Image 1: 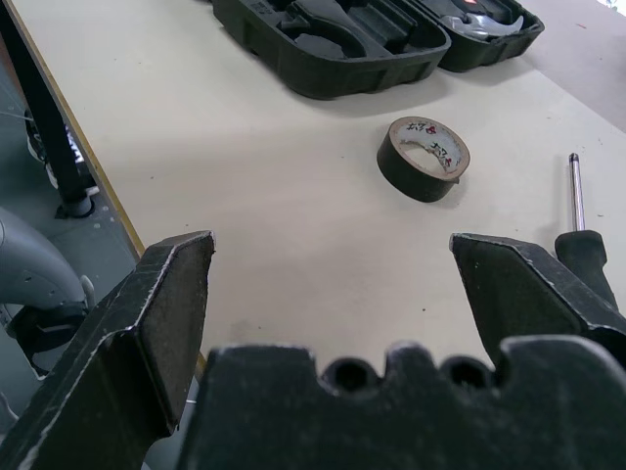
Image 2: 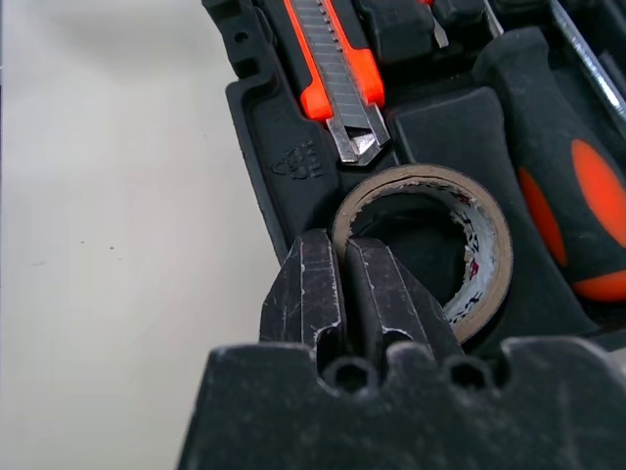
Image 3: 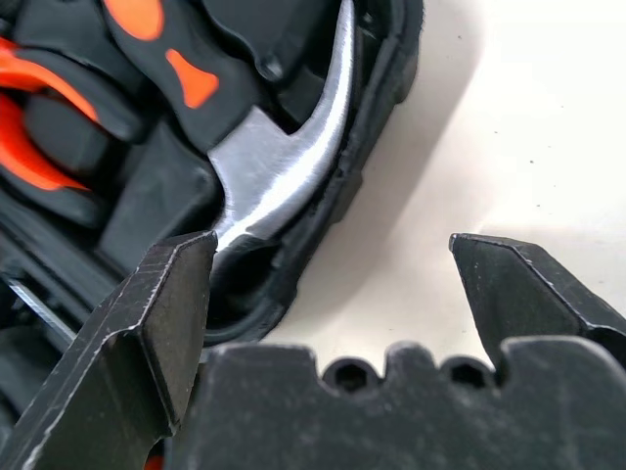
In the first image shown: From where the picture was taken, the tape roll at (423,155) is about 21.7cm away.
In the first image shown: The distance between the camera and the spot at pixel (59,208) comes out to 89.7cm.
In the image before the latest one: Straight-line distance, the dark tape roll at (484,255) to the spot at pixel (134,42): 17.1cm.
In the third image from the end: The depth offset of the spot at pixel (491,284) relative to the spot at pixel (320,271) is -7.7cm.
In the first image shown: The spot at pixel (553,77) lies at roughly 36.9cm from the camera.
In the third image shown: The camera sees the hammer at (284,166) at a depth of 11.5cm.
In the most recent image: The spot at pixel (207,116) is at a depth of 12.5cm.
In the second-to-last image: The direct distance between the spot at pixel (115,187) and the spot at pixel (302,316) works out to 11.8cm.
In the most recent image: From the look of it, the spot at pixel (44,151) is 15.4cm from the camera.
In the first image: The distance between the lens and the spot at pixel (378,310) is 15.5cm.
